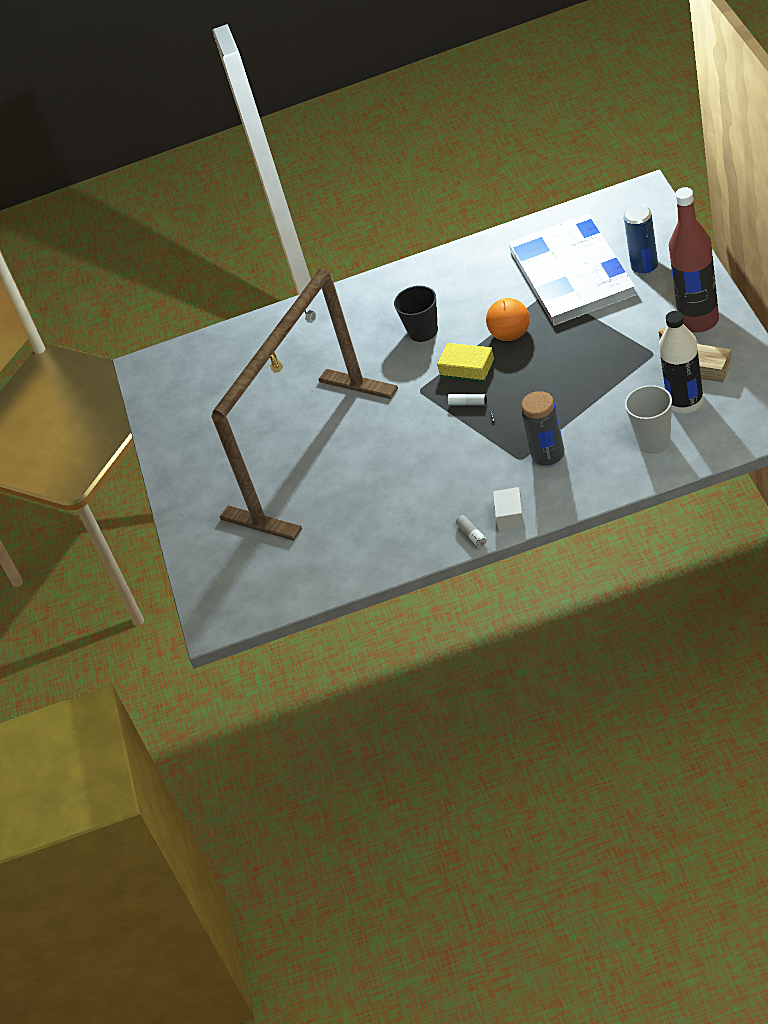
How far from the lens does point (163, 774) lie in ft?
13.753

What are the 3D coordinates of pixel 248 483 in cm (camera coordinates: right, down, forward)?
(-23.8, -5.0, 327.1)

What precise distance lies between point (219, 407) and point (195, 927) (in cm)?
100.2

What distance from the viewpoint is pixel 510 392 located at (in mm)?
3456

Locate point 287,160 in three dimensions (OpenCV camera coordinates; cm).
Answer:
(-29.2, -106.5, 563.5)

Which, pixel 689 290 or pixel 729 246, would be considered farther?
pixel 729 246

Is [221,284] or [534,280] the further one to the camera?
[221,284]

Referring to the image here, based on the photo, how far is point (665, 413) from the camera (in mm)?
3203

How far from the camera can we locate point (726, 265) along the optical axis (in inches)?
155.76

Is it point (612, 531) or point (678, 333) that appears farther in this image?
point (612, 531)

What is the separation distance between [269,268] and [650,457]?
2.265m

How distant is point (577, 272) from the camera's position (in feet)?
11.817

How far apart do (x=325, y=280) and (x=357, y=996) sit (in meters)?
1.439

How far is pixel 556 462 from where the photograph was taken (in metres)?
3.304

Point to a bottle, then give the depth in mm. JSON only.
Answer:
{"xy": [693, 267], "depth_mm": 3341}

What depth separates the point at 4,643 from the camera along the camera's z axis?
4560 millimetres

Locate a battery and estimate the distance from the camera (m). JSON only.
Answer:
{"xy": [471, 531], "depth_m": 3.221}

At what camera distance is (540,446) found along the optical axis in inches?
128.77

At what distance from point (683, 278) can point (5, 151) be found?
291.1cm
